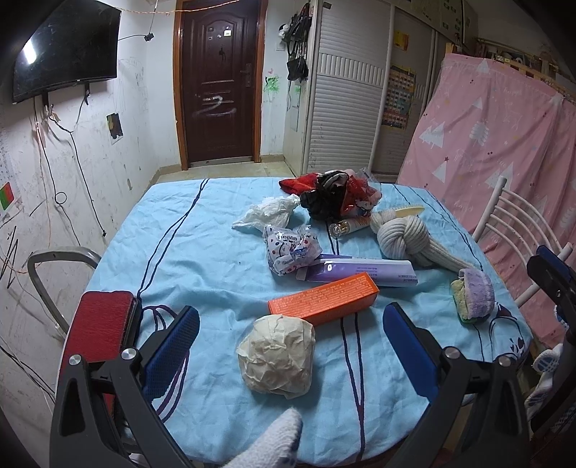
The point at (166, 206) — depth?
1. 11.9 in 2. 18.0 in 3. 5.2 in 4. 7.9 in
1.
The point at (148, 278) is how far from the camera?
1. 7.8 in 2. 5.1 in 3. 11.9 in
1.
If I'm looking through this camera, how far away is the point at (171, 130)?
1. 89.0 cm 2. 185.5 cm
2.
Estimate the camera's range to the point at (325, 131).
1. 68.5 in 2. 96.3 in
1.
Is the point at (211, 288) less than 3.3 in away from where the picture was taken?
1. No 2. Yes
1.
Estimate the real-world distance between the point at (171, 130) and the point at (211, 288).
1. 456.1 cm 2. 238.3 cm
2.
